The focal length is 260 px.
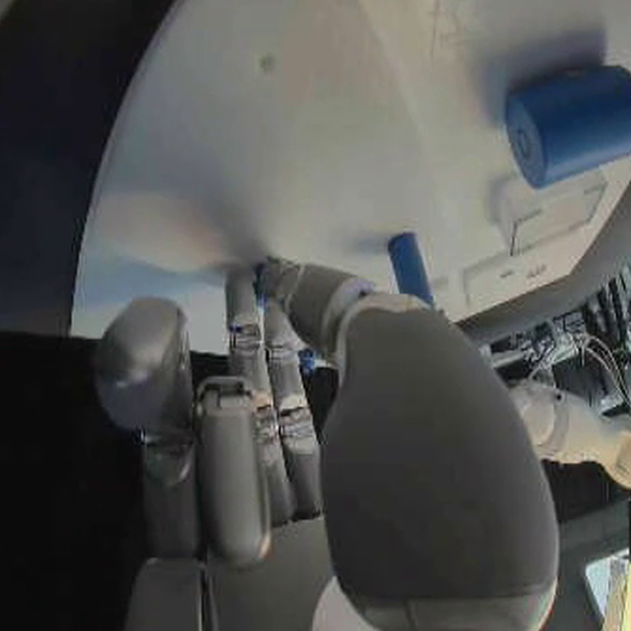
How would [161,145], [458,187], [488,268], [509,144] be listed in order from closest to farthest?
[161,145] < [509,144] < [458,187] < [488,268]

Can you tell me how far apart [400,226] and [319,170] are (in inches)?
2.36

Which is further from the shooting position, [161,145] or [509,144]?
[509,144]

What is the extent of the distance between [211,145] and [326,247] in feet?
0.247

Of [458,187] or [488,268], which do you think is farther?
[488,268]

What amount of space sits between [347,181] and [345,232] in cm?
3.0

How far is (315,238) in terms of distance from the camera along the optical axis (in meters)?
0.126

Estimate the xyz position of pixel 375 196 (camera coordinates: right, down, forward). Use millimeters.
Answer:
(26, -44, 110)

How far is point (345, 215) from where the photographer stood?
0.383 ft

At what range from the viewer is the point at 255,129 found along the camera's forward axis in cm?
7.1

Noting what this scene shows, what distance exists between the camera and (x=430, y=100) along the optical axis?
7.2 centimetres

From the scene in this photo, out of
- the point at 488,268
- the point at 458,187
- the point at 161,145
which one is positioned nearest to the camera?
the point at 161,145

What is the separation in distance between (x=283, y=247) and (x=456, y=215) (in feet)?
0.320

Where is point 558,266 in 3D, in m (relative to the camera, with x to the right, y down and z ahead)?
(0.276, -0.059, 0.210)

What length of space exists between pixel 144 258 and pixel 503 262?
24.1 cm

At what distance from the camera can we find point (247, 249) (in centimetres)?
11.9

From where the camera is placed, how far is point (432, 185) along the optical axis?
0.354 ft

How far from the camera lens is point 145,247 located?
0.310 ft

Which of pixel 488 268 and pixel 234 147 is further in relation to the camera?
pixel 488 268

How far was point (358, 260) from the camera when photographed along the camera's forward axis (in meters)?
0.153

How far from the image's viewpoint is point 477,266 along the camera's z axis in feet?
0.604

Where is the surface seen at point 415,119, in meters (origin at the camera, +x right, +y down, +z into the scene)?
(0.034, -0.058, 0.078)
